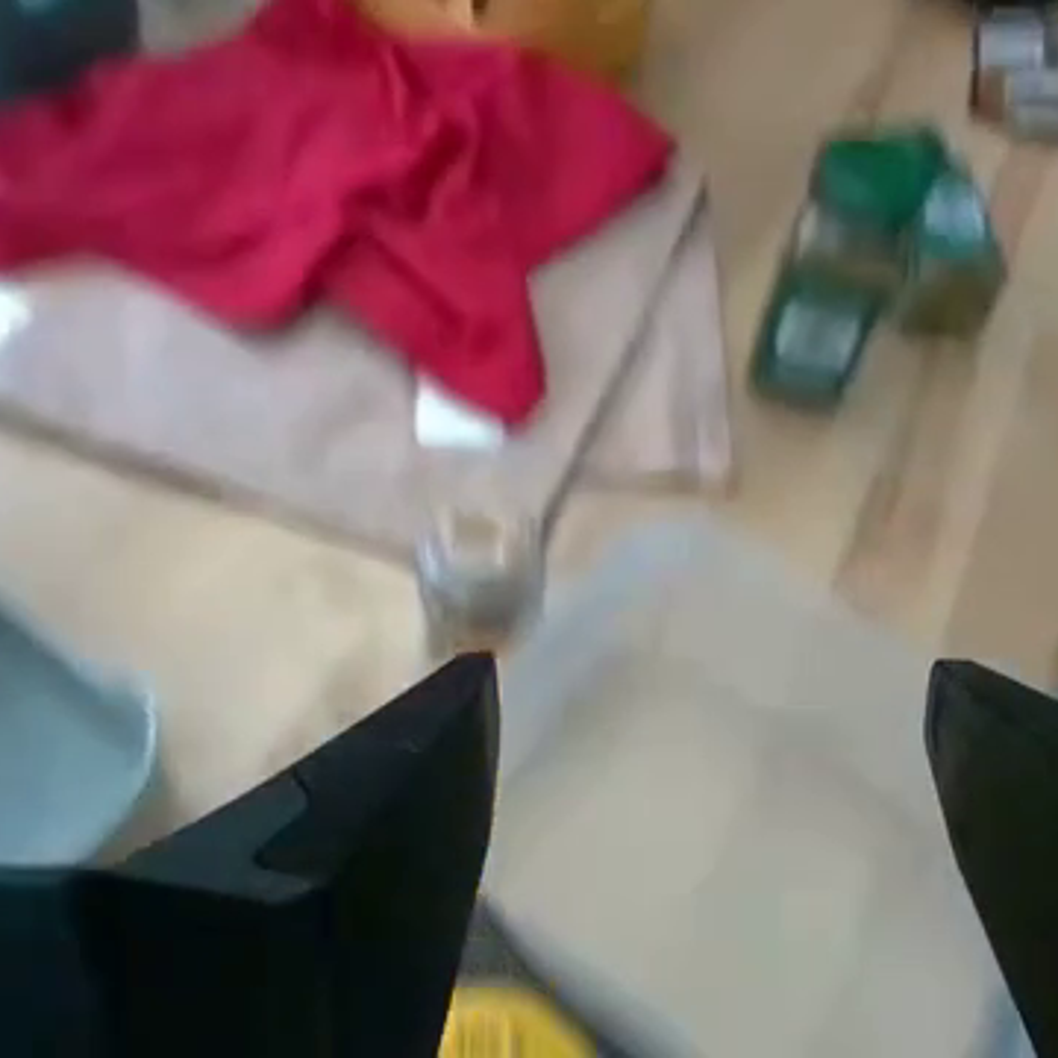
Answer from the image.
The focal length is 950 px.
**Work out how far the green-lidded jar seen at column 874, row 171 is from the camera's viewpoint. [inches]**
13.3 in

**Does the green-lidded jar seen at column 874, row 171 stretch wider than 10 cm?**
no

